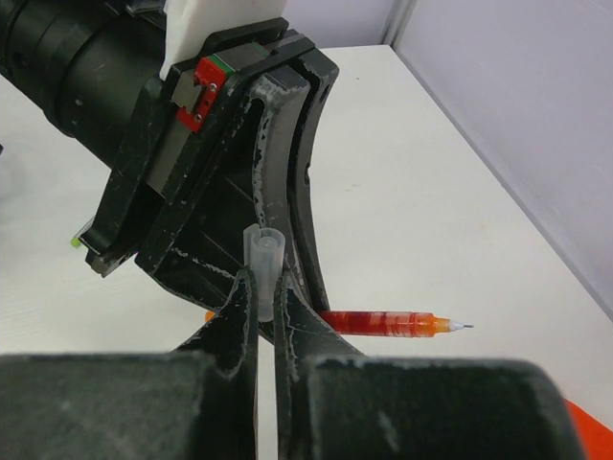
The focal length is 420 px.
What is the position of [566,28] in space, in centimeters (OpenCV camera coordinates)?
(33.9, -26.4, 56.9)

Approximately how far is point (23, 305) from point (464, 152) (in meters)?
0.655

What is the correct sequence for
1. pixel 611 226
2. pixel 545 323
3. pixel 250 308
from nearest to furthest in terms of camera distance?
pixel 250 308
pixel 545 323
pixel 611 226

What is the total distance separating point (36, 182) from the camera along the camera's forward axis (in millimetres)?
486

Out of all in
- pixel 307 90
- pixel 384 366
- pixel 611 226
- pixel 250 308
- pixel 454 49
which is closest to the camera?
pixel 384 366

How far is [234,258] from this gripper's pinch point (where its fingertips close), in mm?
18

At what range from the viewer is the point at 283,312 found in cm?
10.1

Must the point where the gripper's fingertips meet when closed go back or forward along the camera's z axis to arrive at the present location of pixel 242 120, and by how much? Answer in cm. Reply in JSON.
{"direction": "back", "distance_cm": 3.3}

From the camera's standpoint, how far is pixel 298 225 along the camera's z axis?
6.50 inches

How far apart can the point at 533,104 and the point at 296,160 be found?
24.03 inches

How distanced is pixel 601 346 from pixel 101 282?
23.57 inches

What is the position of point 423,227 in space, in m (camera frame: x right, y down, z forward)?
(0.160, -0.003, 0.585)

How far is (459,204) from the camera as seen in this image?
0.626 m

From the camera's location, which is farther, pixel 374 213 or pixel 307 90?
pixel 374 213

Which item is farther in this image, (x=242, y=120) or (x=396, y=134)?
(x=396, y=134)

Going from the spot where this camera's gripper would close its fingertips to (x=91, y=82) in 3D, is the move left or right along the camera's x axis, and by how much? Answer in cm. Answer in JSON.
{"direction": "left", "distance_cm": 5.7}

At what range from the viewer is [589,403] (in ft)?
1.595

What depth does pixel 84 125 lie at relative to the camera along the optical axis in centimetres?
13.7

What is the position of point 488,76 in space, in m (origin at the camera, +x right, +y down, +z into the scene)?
(0.292, -0.248, 0.690)

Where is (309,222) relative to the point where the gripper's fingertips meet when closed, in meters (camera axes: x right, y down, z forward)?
(0.015, -0.020, 0.025)

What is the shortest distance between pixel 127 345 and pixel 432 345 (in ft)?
1.094

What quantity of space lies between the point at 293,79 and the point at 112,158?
0.229 feet

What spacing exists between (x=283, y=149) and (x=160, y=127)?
0.123 ft

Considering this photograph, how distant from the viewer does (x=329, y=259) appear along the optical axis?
52.0 cm

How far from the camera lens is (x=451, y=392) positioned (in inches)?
1.33

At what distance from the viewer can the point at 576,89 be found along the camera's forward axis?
0.576m
